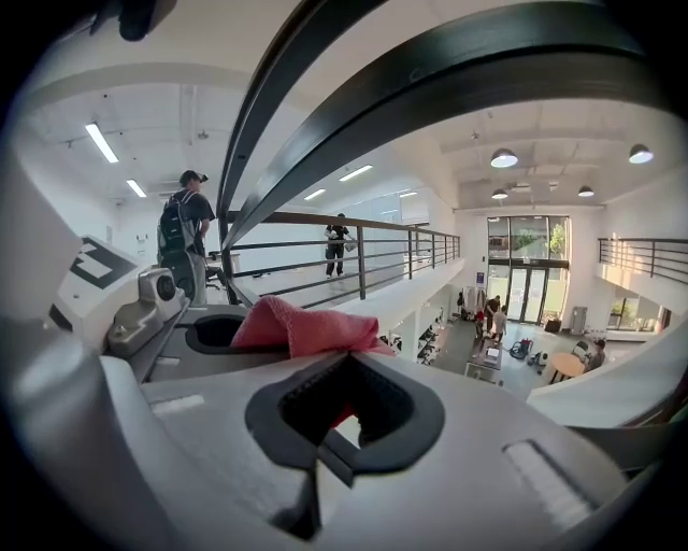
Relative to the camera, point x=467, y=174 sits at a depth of 4.39 m.
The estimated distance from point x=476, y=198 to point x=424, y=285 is 5.40 m.
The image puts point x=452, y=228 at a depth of 5.40 m.
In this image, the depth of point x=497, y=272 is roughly 5.15 m.
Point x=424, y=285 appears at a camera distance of 2.48 m.
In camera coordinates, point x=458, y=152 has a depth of 3.36 m.
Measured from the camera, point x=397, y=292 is 2.02 m away.
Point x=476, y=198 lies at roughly 4.99 m from the camera.
